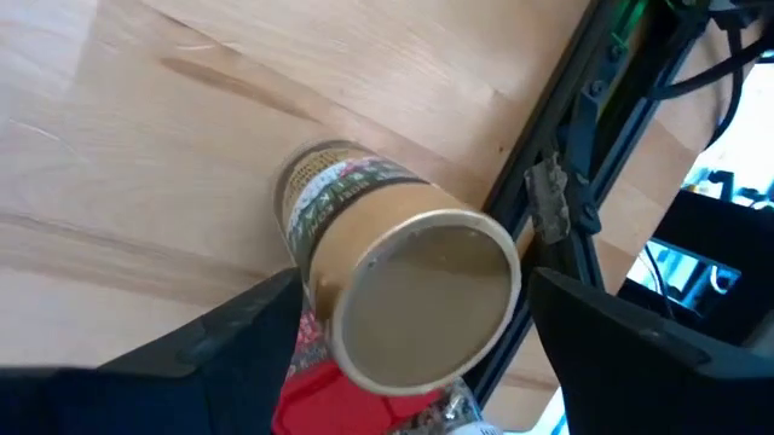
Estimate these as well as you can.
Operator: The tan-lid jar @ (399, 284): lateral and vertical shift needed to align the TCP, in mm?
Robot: left: 7 mm, down: 0 mm
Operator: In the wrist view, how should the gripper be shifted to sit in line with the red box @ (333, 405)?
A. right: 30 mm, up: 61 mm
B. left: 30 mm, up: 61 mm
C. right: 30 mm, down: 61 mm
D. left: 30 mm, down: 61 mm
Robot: D
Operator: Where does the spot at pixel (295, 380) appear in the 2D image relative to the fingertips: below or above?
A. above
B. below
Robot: B
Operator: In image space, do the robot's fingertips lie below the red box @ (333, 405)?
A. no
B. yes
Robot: A
